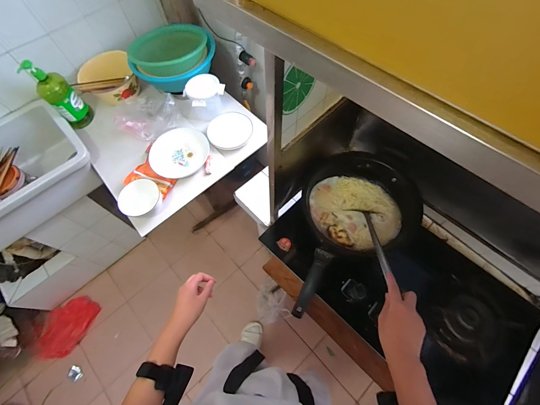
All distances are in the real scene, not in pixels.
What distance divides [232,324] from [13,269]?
1.081 m

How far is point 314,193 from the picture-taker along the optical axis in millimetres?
771

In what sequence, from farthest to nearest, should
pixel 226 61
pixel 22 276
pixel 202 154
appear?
pixel 22 276, pixel 226 61, pixel 202 154

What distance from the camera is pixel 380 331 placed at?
18.00 inches

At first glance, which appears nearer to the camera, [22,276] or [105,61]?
[105,61]

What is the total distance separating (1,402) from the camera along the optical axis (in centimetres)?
120.2

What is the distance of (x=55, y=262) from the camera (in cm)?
126.9

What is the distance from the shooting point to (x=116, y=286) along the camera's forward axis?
1442mm

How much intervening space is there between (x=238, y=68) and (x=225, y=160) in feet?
1.329

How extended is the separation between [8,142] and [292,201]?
117.4 centimetres

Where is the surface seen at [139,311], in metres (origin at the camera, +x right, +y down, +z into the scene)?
(-0.706, 0.589, 1.396)

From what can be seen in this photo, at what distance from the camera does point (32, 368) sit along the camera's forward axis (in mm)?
1249

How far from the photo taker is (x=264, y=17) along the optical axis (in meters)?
0.211

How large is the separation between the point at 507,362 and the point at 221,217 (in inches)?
52.16

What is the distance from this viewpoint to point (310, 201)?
2.475ft

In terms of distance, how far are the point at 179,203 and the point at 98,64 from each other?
0.682m

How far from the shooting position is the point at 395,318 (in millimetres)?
446

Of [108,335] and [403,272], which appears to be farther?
[108,335]

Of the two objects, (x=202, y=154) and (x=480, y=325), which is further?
(x=202, y=154)

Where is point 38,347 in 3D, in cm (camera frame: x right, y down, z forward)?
(-112.0, 70.0, 124.9)

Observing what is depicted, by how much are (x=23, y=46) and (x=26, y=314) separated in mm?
1225

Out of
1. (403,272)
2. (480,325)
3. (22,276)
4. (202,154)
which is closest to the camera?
(480,325)

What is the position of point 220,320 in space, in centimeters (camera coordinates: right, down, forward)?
(-26.3, 62.5, 136.6)
